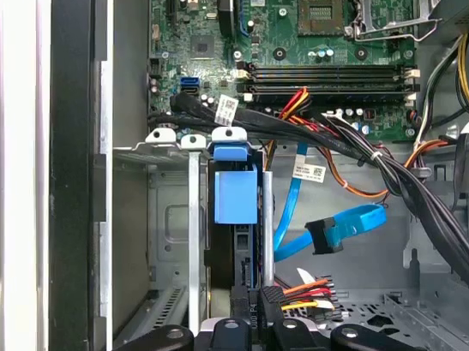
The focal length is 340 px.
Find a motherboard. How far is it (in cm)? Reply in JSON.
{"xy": [253, 32], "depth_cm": 31.4}
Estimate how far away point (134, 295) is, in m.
0.26
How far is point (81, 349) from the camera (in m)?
0.15
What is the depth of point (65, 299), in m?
0.15
